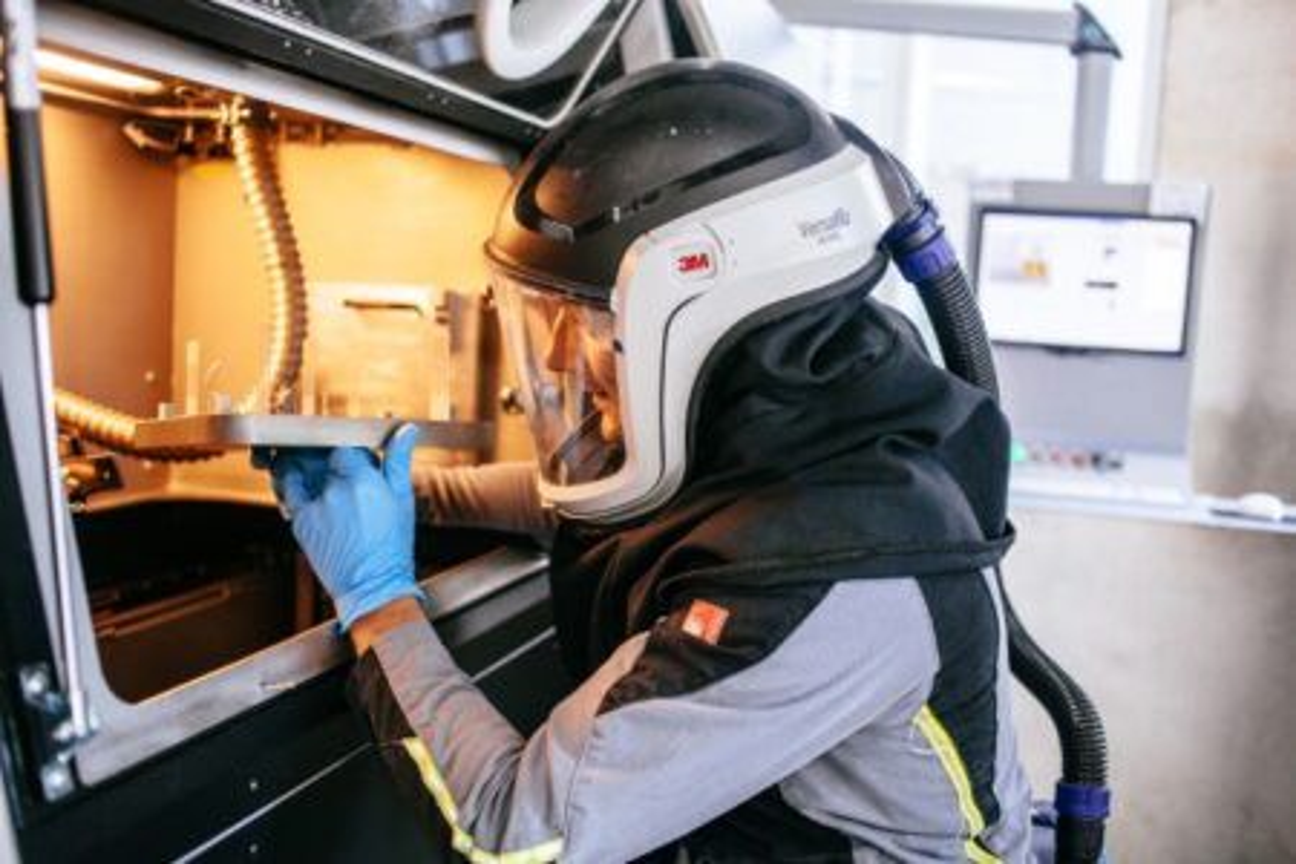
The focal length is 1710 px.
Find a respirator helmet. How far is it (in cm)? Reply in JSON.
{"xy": [666, 263], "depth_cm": 122.4}
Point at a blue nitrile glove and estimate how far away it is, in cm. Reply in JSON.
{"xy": [355, 522], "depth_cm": 132.1}
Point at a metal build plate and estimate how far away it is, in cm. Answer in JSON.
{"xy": [300, 433], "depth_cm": 127.7}
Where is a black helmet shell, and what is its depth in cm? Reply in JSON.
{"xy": [652, 165], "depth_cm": 124.7}
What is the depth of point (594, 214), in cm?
124.7
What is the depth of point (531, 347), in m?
1.357
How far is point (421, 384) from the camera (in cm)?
169.0
